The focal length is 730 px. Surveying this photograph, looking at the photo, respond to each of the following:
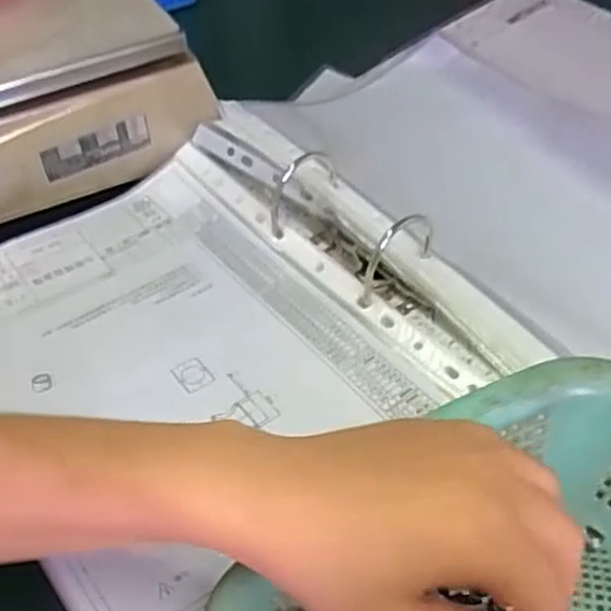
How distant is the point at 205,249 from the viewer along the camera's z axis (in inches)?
18.70

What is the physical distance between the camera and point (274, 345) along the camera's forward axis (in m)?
0.42

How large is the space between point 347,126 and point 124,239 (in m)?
0.20

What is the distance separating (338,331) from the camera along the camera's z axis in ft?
1.41

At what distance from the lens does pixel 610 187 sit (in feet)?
1.79

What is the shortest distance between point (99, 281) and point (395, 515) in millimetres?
291

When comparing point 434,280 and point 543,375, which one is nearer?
point 543,375

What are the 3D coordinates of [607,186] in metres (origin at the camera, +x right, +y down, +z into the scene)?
(0.198, -0.074, 0.547)

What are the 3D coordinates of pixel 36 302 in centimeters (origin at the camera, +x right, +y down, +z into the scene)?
(-16.6, -0.1, 43.8)

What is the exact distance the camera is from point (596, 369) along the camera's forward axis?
0.33 m

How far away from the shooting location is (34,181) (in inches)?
19.08

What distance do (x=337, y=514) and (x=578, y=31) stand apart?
58.4 centimetres

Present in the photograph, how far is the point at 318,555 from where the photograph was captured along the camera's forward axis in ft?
0.74

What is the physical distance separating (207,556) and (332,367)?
0.14 m

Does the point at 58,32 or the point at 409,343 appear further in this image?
the point at 58,32

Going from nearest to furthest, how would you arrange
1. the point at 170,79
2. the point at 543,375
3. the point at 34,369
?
the point at 543,375, the point at 34,369, the point at 170,79

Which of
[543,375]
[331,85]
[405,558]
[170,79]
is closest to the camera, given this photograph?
[405,558]

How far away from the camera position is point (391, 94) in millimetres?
620

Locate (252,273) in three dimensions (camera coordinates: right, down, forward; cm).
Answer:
(-3.5, -1.7, 45.8)

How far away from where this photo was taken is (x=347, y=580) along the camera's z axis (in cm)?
22.7

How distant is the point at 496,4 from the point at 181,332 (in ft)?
1.47

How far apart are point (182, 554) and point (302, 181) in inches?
10.69
